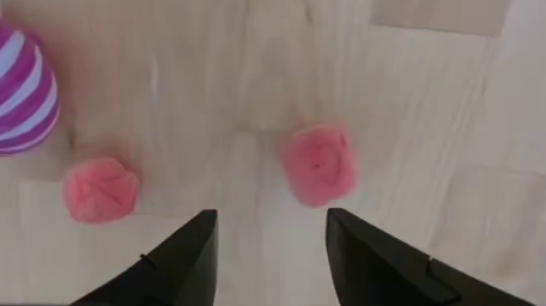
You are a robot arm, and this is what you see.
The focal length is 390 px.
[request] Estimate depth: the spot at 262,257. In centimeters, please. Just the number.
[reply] 18.2
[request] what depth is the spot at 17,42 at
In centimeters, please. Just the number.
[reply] 11.4
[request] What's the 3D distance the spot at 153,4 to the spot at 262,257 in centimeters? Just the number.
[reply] 11.9
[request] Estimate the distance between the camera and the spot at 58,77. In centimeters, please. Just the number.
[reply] 14.7
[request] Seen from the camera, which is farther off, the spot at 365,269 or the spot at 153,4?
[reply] spot at 153,4
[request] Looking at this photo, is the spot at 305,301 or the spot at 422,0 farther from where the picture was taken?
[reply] spot at 305,301
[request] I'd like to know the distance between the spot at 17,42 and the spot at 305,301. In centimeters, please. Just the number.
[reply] 16.4
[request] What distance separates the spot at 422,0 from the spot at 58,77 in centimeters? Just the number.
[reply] 14.2
